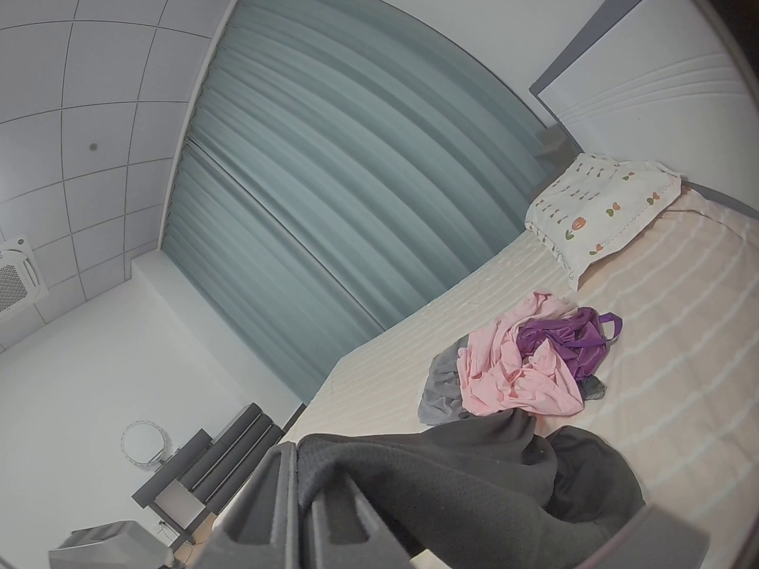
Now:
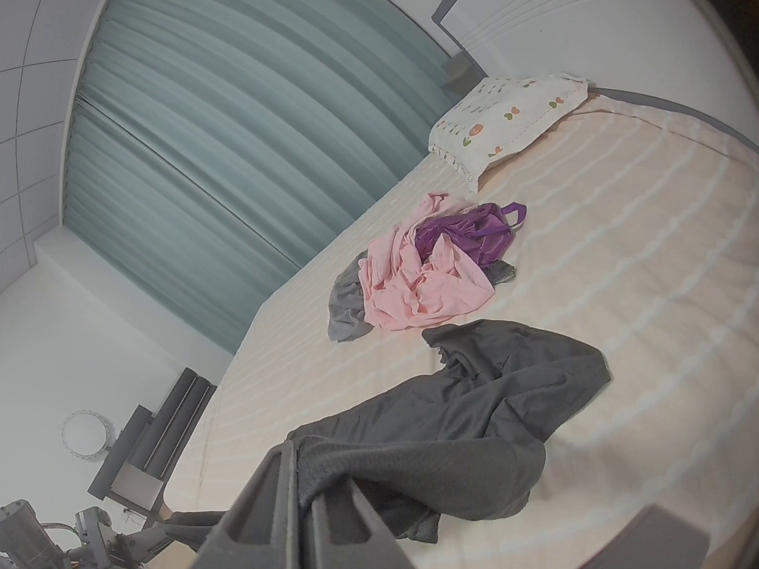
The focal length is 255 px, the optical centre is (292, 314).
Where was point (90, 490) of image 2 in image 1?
[135, 496]
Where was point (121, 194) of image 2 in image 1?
[219, 233]
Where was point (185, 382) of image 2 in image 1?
[249, 416]
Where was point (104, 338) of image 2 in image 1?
[181, 358]
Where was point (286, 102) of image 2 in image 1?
[385, 166]
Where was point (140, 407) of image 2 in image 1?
[202, 432]
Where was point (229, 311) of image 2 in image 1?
[305, 357]
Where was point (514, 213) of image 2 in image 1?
[610, 324]
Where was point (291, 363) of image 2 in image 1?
[374, 433]
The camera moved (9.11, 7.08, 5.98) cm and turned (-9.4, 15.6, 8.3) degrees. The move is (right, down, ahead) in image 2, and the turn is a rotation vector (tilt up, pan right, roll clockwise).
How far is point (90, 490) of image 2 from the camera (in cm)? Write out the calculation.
Match in image 1: (135, 496)
Lens distortion: too large to triangulate
Depth ≈ 159.2 cm
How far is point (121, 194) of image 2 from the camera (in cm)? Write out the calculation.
Match in image 1: (219, 233)
Lens distortion: too large to triangulate
Depth ≈ 194.7 cm
